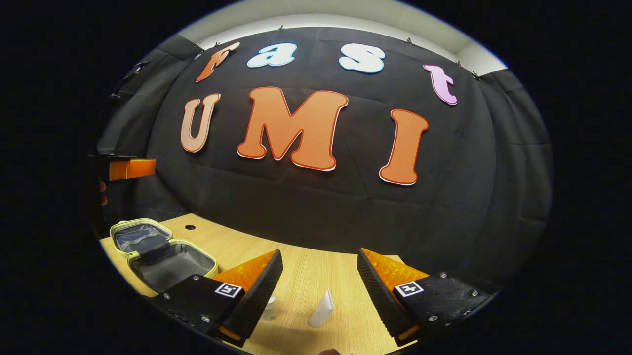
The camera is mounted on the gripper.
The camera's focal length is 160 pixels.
**Estimate depth: the wooden table at (305, 276). A rough figure will do.**
I'd estimate 44 cm.

**What's the distance from my viewpoint to pixel (428, 267)? A rough figure will do.**
Its depth is about 61 cm.

**Depth estimate for pixel (406, 189), please. A rough figure will do.**
About 54 cm.

